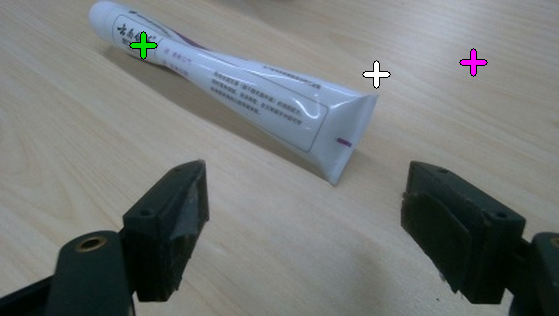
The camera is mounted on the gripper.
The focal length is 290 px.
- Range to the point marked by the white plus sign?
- 18.7 cm.
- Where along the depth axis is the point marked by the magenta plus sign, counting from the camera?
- 18.9 cm.
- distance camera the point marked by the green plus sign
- 17.1 cm.
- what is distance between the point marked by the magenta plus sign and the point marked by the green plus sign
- 21.2 cm.
